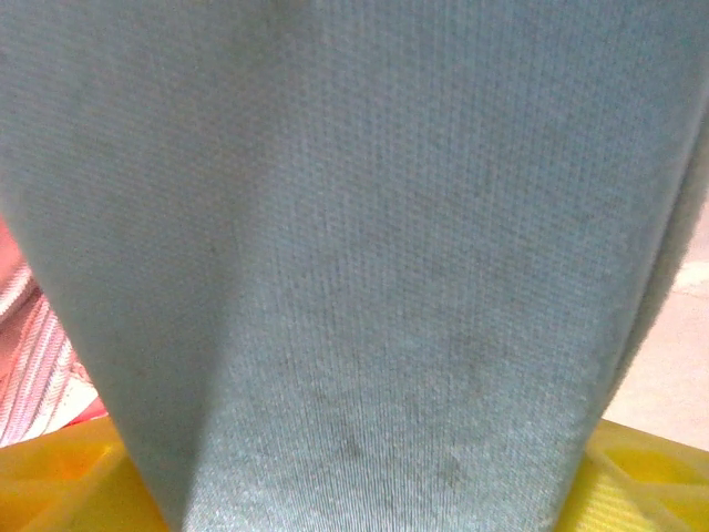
1. Find out if the surface at (476, 413) is farther than 100 mm from the camera
Reply YES or NO.
NO
2. Find out if the surface at (523, 215) is farther than 80 mm from the camera
Reply YES or NO.
NO
3. Find out if the surface at (689, 284) is farther than 270 mm from the camera
Reply YES or NO.
NO
4. Find out if the surface at (657, 81) is farther than 20 mm from the camera
Reply YES or NO.
YES
5. Find out if the surface at (362, 49) is farther than 80 mm from the camera
Reply YES or NO.
NO
6. Find out if the surface at (28, 53) is farther than 30 mm from the camera
Reply YES or NO.
YES
